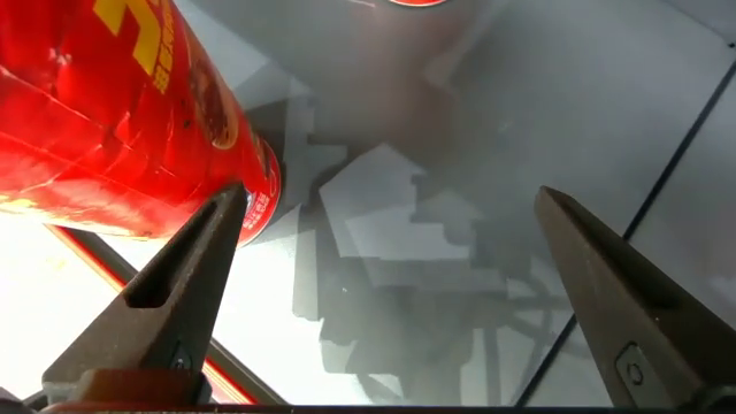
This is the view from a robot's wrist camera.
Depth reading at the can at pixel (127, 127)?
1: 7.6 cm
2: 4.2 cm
1
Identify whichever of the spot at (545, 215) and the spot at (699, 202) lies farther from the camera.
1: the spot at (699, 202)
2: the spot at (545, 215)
1
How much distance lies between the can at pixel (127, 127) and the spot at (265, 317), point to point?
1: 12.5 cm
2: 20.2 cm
1
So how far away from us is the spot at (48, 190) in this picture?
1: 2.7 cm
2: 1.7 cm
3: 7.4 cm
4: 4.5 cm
3
